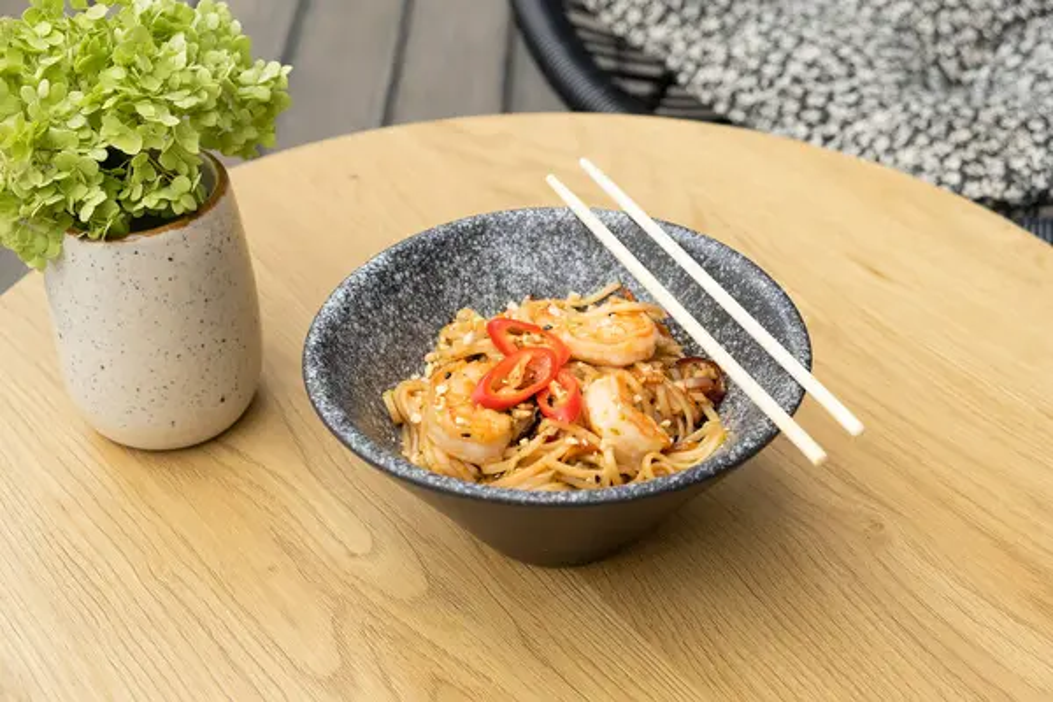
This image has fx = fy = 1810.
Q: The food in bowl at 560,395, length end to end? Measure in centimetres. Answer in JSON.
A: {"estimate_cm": 13.9}
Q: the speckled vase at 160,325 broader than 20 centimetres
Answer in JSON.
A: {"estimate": false}
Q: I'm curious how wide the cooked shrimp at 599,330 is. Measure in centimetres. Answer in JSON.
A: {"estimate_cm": 2.6}
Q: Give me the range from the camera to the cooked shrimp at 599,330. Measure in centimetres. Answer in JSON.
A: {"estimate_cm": 76.5}
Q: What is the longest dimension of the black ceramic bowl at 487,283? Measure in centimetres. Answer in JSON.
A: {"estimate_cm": 21.2}
